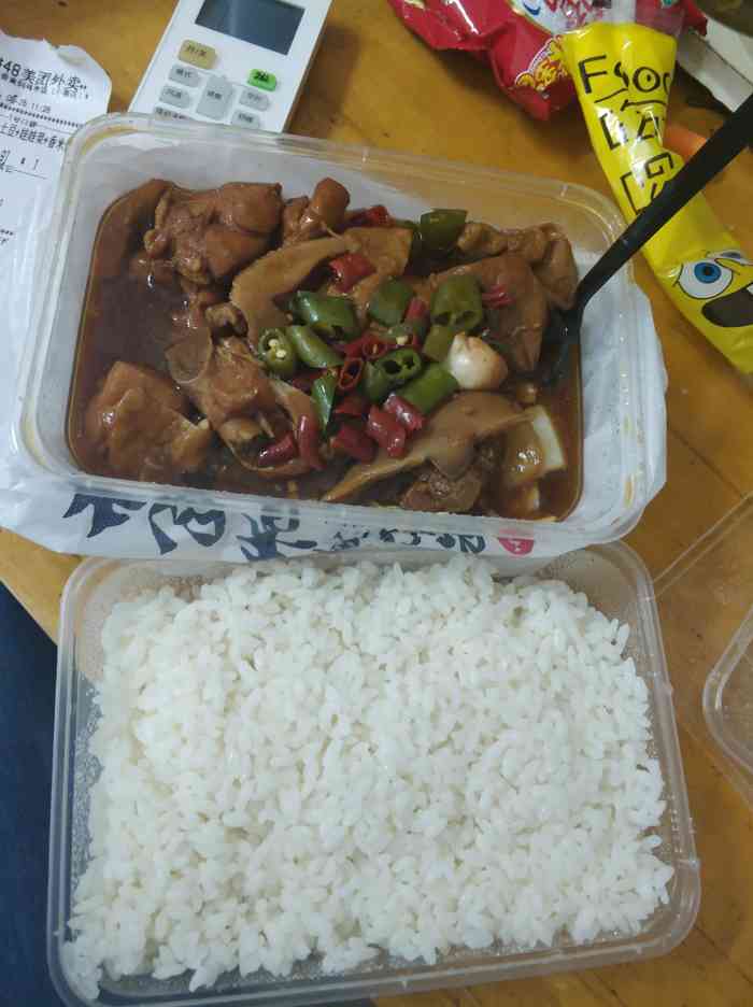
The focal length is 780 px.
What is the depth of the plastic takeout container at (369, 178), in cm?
25.2
